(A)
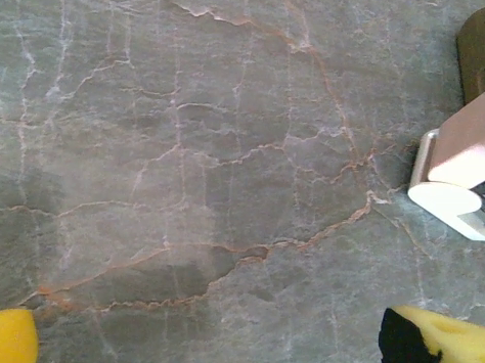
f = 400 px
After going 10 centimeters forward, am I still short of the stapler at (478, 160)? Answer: No.
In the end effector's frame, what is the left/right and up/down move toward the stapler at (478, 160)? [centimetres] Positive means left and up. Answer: -9.0, 2.0
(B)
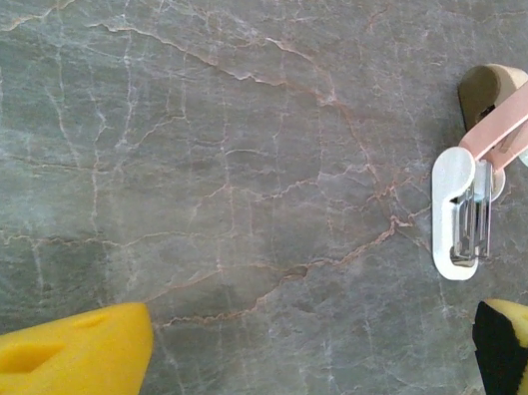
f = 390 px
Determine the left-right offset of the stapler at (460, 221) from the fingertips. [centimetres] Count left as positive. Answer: -7.6
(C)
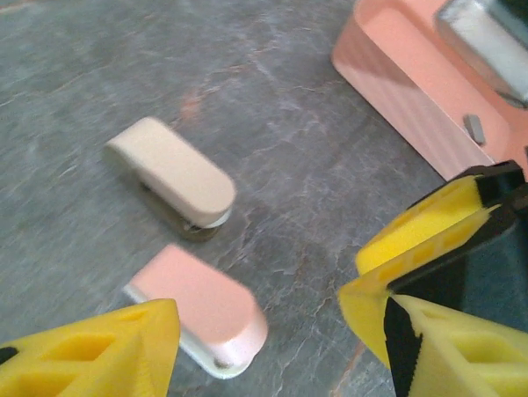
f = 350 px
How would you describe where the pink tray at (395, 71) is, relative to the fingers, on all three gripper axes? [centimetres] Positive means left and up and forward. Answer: -7.4, 4.2, 16.6
